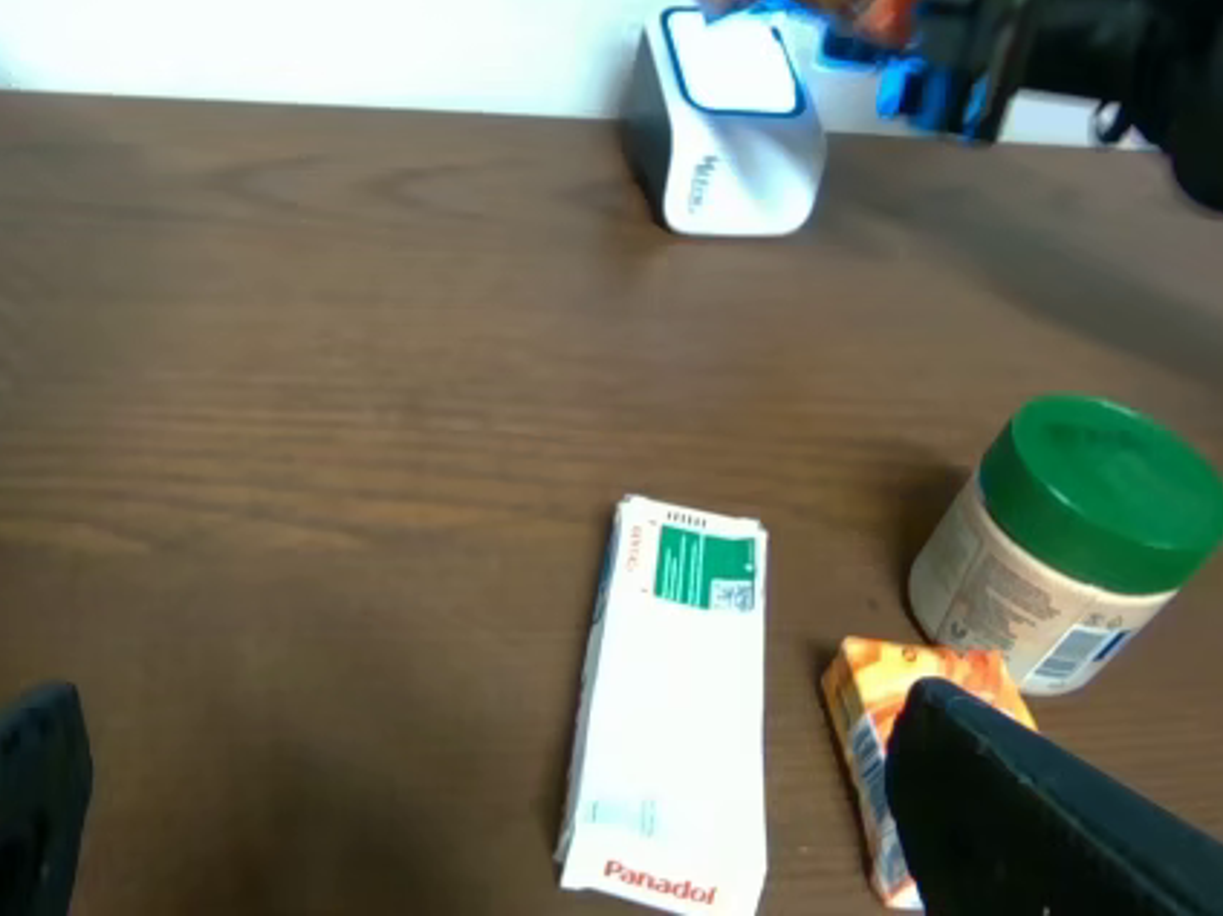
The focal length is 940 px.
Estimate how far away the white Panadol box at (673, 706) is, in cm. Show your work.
True size ≈ 5.4 cm
Edges: (582, 694), (763, 719)
Apparent size = sqrt((763 - 582)^2 + (719 - 694)^2) = 183 px
Distance = focal length * true size / apparent size = 940 * 5.4 / 183 = 27.7 cm
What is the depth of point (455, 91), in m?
0.604
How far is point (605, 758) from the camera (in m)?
0.262
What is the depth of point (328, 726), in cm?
28.5
